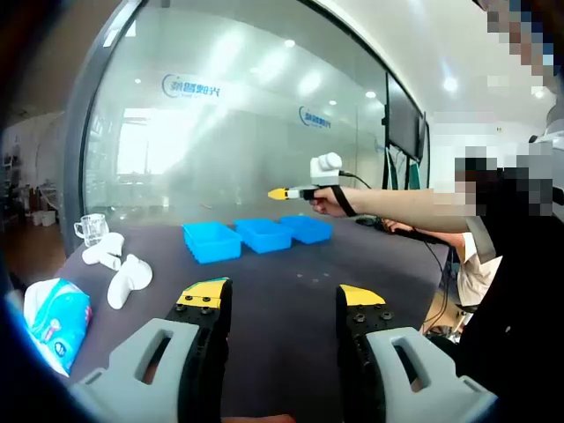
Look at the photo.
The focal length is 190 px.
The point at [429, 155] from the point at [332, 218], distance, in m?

2.871 meters.

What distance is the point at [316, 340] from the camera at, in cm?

19.5 centimeters.

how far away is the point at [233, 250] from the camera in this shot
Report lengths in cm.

42.9 centimeters.

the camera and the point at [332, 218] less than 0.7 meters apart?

No.

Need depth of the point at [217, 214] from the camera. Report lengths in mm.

707 millimeters.

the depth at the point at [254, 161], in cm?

76.3 centimeters.

